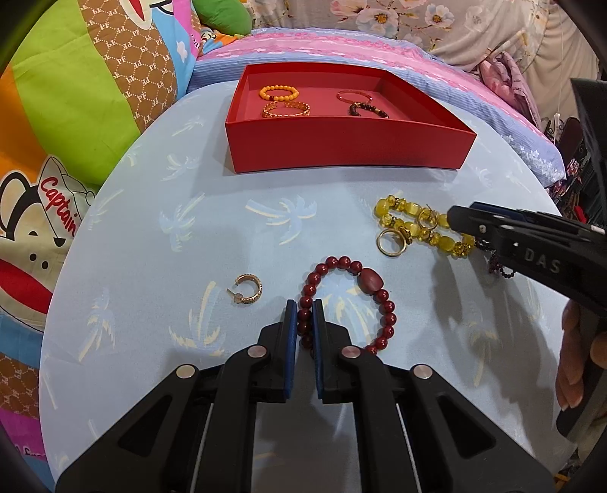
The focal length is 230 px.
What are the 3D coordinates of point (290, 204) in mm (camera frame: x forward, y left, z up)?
(172, 9, 31)

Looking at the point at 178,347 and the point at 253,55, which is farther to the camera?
the point at 253,55

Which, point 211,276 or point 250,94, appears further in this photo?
point 250,94

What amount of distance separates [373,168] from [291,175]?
0.251 feet

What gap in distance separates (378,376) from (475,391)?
0.102 meters

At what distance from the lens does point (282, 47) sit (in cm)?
44.3

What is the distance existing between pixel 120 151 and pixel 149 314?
245 millimetres

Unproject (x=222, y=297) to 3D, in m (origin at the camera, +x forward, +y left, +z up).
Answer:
(0.130, 0.048, -0.030)

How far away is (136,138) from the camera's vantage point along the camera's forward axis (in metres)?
0.244

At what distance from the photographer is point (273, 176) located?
18.9 centimetres

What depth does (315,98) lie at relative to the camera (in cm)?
29.6

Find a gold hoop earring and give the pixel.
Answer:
[247, 290]

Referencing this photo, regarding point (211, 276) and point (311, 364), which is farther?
point (211, 276)

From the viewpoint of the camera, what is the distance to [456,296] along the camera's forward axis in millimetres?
134

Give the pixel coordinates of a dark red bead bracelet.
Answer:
(374,284)

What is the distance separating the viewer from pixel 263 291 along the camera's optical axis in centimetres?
13.4

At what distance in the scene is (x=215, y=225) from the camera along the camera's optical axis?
0.158 metres

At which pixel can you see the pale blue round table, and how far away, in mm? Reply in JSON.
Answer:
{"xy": [266, 212], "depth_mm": 166}

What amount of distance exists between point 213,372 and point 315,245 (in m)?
0.102

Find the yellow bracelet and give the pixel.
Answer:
(381, 207)

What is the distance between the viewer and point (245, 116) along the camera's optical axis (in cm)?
25.4
